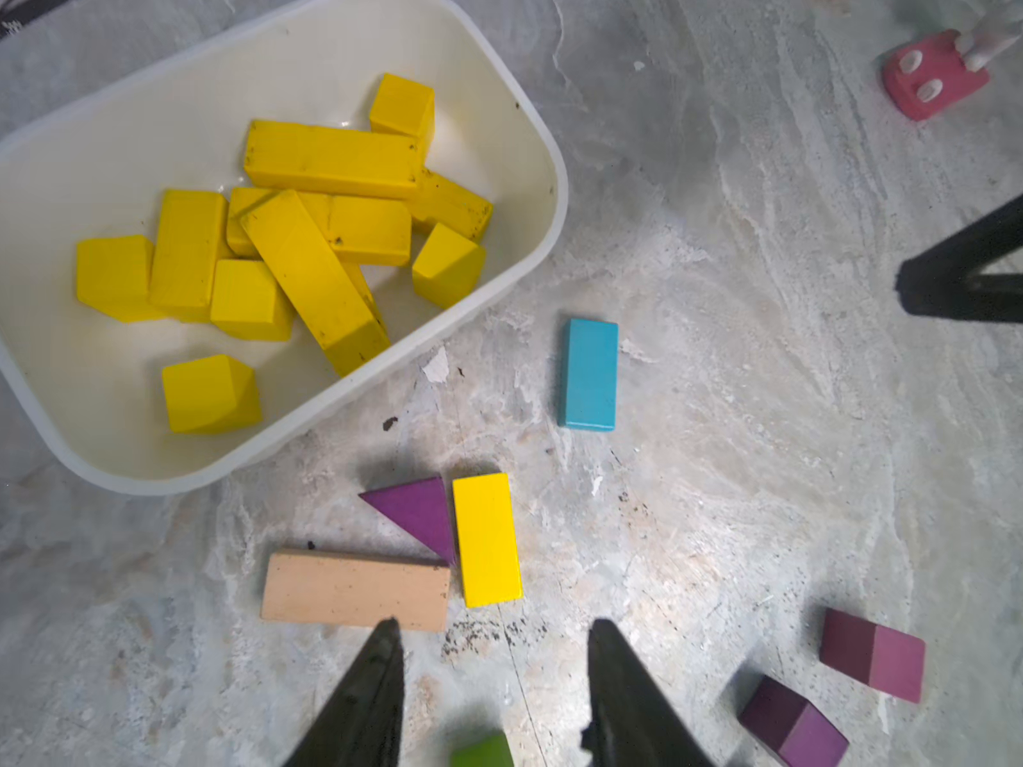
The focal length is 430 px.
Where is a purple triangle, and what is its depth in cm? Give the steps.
Location: (416, 515)
Opposite edges: (406, 531), (443, 481)
Span in pixels = √((443 − 406)² + (531 − 481)²) = 62 px
Real span ≈ 2.8 cm
Distance = focal length × real span ÷ span in pixels = 430 × 2.8 ÷ 62 = 19.4 cm
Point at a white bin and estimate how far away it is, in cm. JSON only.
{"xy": [86, 409], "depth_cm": 18.4}
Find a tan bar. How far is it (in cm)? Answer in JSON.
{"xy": [356, 592], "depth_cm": 21.4}
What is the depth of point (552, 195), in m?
0.21
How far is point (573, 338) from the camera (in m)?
0.25
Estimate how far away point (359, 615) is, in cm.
21.3
